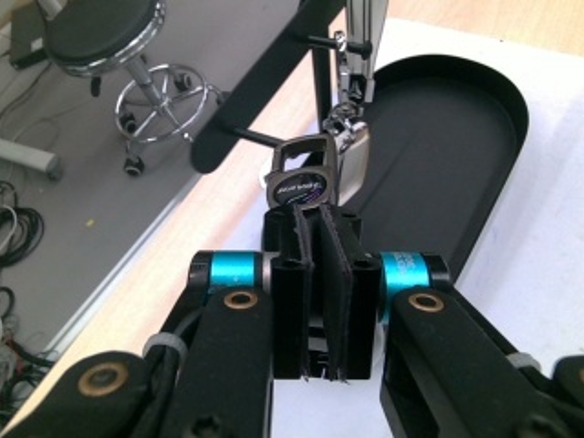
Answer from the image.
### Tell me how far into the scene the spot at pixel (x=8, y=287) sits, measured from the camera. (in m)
Roughly 1.149 m

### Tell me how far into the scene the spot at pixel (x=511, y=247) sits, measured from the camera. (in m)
Roughly 0.321 m

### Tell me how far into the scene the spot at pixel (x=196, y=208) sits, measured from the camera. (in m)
Roughly 0.412 m

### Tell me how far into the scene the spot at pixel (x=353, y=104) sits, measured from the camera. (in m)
Roughly 0.241 m

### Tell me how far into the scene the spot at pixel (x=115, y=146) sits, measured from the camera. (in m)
Roughly 1.325 m

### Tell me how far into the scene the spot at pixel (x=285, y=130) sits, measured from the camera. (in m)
Roughly 0.431 m

